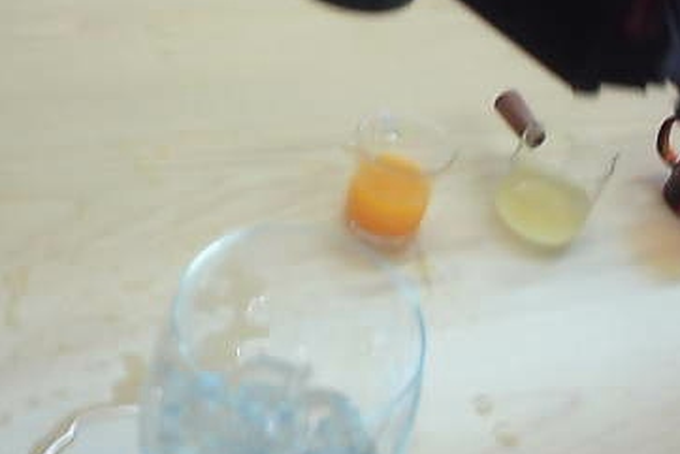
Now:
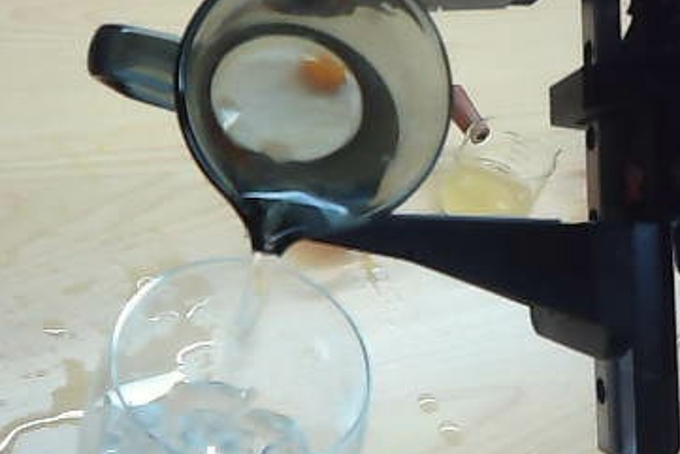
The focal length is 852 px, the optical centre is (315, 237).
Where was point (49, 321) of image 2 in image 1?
[111, 316]
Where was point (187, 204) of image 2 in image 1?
[244, 206]
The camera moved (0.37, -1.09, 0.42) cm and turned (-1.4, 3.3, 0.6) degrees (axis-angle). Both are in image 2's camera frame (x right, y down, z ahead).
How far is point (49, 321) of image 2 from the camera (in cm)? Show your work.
Match in image 1: (111, 316)
Lens distortion: small
Without the rotation = (111, 316) rotated by (1.4, -3.3, -0.6) degrees = (60, 299)
Shift in y = 299 − 321 = -22 px
Pixels from centre = 299 − 237 = 62 px
Depth = (focal length × move down − pixels from centre × move ahead) / shift = (852 × (-1.09) − 62 × 0.42) / (-22) = (-928.68 − 26.04) / (-22) = -954.72 / (-22) = 43.4 cm
